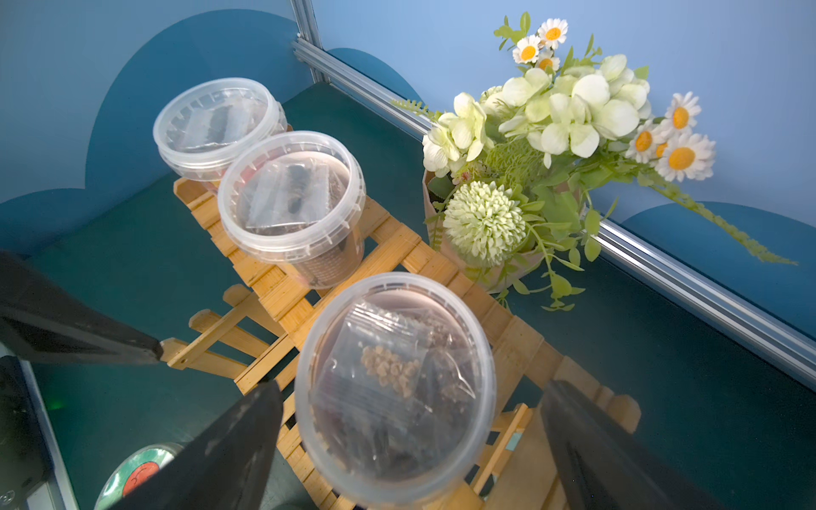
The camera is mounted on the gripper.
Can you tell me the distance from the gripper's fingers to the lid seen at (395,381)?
0.8 centimetres.
